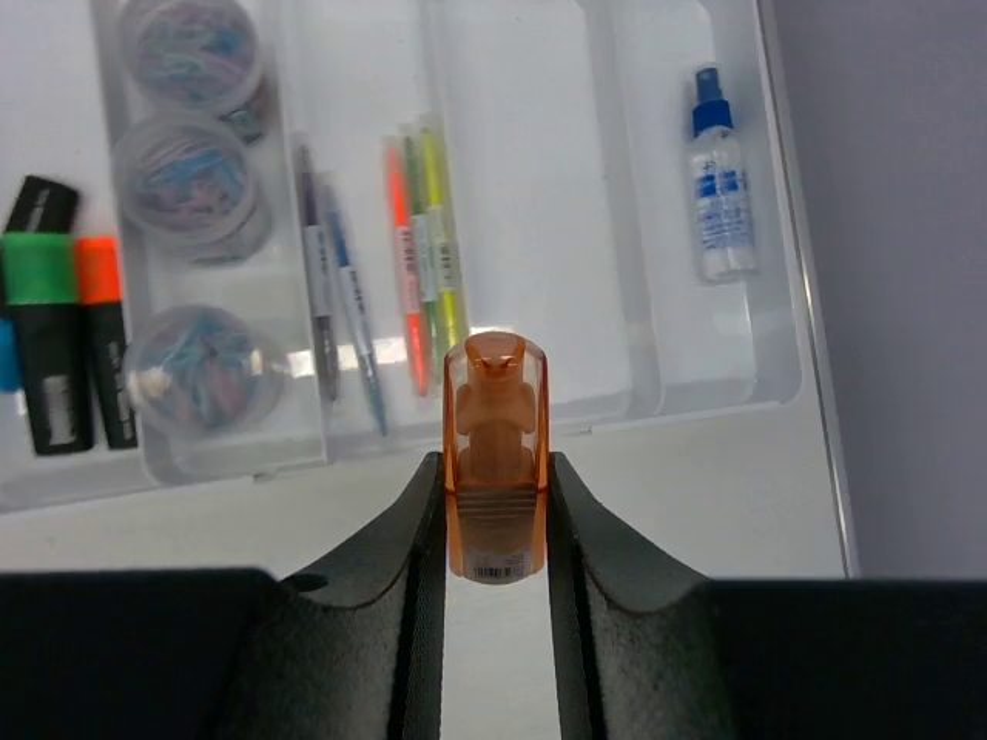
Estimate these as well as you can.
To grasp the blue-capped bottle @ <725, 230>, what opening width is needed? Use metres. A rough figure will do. 0.03 m
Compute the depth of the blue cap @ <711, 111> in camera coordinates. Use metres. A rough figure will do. 0.37 m
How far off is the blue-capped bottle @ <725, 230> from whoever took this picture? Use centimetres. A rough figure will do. 37 cm
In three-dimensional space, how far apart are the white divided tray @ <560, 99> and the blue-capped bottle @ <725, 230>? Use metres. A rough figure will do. 0.13 m
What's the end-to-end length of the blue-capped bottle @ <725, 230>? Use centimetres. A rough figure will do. 13 cm
